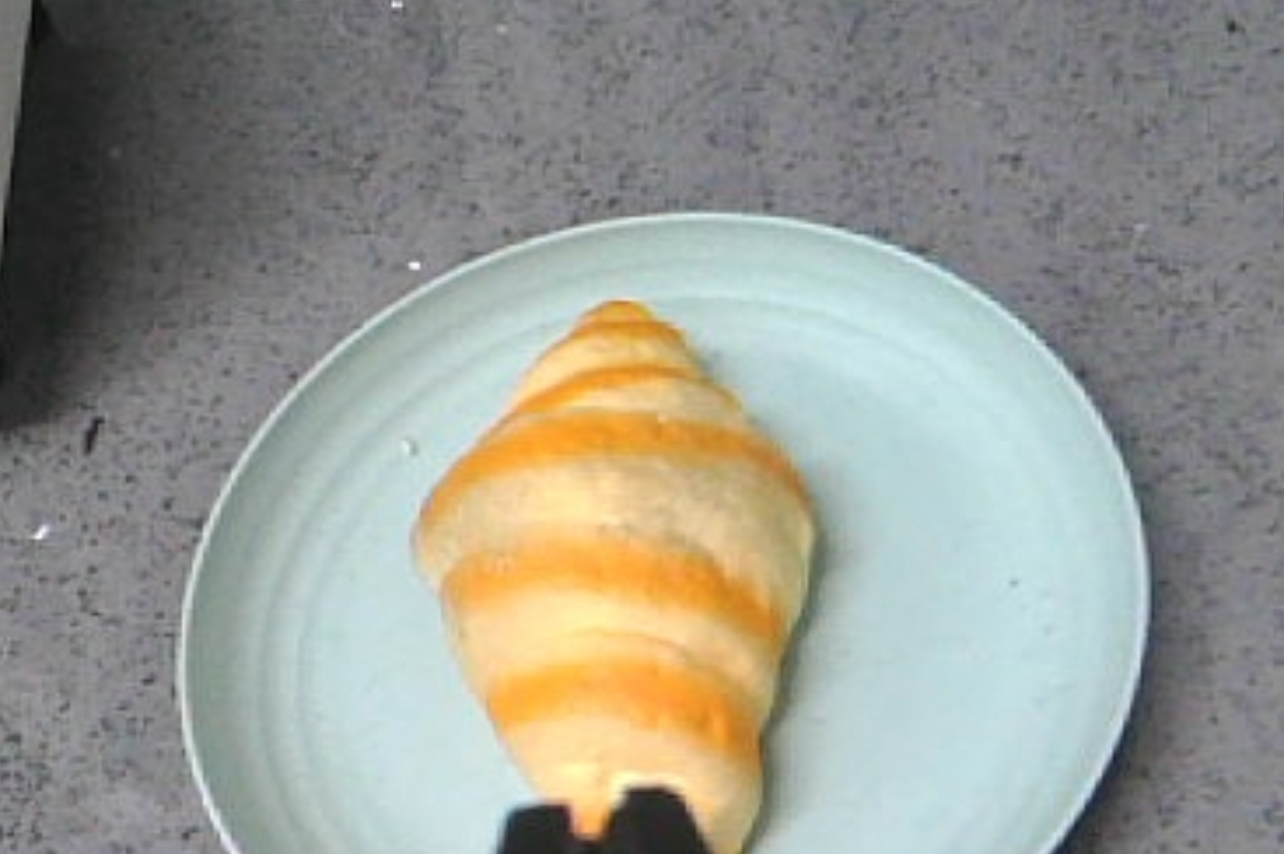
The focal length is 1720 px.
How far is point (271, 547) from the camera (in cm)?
39.1
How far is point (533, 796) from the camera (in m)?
0.36
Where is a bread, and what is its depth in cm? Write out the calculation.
Position in the image: (614, 551)
Endpoints: (498, 728), (796, 473)
Span in the image = √((796 − 498)² + (728 − 473)²) = 392 px
Actual span ≈ 8.0 cm
Distance = focal length × actual span / span in the image = 1720 × 8.0 / 392 = 35.1 cm
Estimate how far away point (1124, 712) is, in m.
0.32
